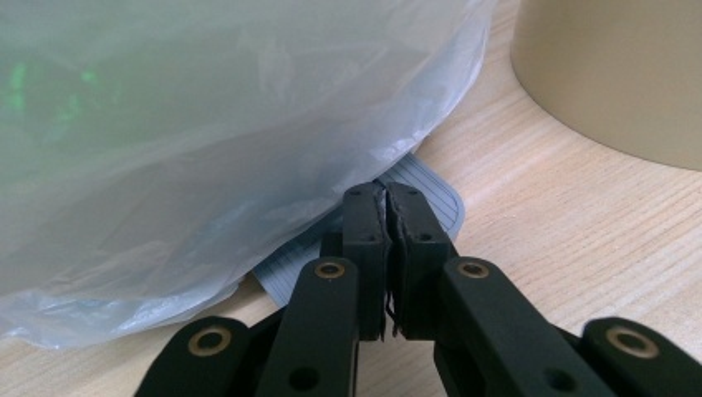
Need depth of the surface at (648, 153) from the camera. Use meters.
roughly 0.129m
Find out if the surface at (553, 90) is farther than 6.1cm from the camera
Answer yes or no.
yes
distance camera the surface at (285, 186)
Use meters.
roughly 0.082m
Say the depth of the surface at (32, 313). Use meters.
roughly 0.079m
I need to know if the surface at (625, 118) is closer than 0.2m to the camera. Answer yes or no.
yes
